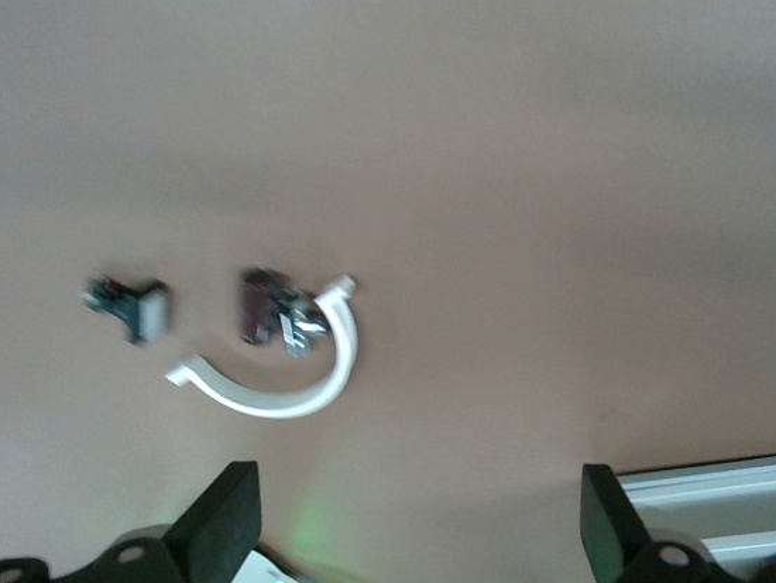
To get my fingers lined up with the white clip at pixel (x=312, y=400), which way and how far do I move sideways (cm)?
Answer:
Left by 12.2 centimetres
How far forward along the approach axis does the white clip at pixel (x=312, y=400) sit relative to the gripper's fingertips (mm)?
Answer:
338 millimetres
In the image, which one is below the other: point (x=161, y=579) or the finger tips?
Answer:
Point (x=161, y=579)
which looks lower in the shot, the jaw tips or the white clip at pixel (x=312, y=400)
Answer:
The jaw tips
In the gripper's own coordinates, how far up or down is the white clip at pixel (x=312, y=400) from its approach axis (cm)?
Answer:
Down by 7.3 centimetres
